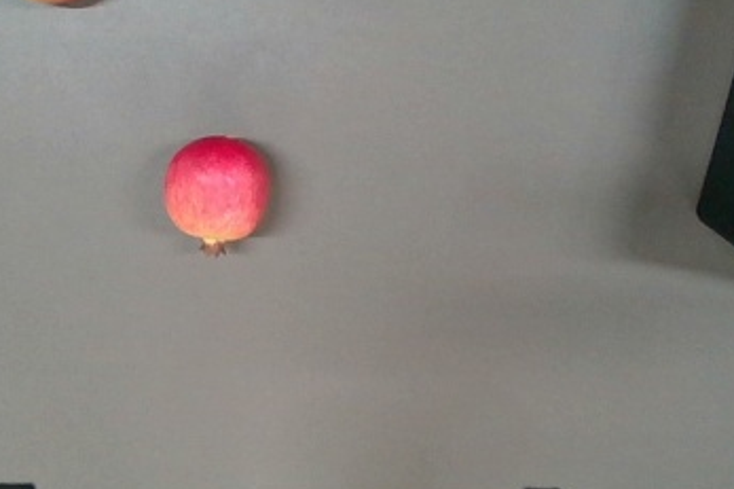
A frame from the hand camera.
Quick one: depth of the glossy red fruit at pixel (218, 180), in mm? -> 577 mm
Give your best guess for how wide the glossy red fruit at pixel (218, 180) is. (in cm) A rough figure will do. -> 8 cm
